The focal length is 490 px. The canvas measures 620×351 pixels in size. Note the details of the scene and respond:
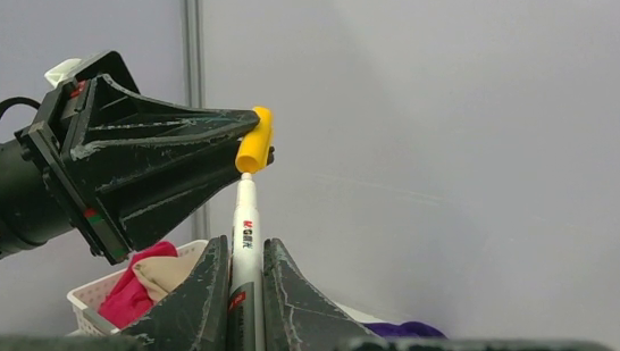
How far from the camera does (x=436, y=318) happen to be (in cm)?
82.8

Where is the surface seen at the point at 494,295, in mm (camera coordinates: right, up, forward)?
(276, -183, 771)

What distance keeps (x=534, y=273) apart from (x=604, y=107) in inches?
9.56

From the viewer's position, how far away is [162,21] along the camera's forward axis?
895mm

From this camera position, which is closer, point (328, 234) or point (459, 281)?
point (459, 281)

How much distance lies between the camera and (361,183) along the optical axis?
0.847 meters

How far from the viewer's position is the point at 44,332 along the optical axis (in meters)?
0.788

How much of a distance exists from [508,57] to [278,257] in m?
0.655

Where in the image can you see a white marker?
[244,258]

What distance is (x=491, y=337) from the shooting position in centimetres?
78.8

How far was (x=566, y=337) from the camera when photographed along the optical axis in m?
0.730

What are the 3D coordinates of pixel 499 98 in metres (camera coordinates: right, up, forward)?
(0.256, 0.105, 0.708)

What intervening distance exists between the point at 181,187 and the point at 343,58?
628 mm

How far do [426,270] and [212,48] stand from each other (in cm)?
56.7

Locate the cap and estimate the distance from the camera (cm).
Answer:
[256,140], 21.5 cm

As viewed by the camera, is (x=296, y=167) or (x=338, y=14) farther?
(x=296, y=167)

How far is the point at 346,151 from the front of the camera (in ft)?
2.786

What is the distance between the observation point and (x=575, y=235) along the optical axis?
27.43 inches

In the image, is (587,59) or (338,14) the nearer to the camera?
(587,59)
